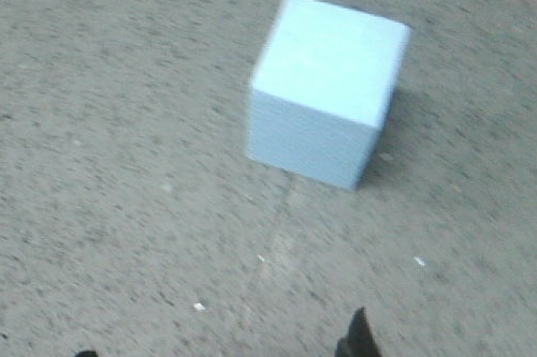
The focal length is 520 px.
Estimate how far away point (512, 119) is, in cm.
28.8
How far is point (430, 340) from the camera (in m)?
0.243
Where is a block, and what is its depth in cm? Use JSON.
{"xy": [323, 79], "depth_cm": 23.2}
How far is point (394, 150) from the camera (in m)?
0.284
